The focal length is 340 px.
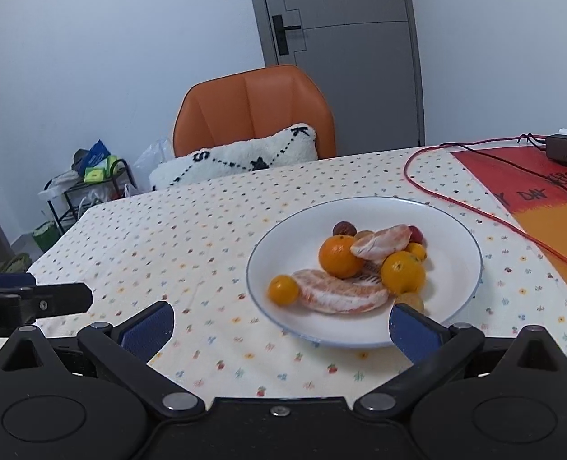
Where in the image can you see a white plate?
[456, 238]

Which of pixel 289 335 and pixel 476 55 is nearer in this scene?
pixel 289 335

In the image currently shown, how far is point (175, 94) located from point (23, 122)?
1.269 m

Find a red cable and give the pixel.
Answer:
[480,212]

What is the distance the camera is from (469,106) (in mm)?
1251

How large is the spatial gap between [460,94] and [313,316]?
147.5 centimetres

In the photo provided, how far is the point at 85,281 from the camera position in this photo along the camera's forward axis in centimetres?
39.1

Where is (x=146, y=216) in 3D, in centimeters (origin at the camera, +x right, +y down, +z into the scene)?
(-23.3, -2.3, 54.2)

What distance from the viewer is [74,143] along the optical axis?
1956 mm

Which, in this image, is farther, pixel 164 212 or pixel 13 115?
pixel 13 115

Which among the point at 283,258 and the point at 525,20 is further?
the point at 525,20

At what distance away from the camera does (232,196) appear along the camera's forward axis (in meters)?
0.547

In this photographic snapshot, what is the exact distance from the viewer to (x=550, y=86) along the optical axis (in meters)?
0.687

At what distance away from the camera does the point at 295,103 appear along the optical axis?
0.970m

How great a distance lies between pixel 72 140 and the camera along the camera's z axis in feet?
6.375

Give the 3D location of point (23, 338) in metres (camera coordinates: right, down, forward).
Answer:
(-0.070, 0.030, 0.068)

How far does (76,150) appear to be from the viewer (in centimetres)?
198.4

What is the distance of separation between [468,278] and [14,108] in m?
2.787

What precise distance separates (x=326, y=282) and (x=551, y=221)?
12.21 inches
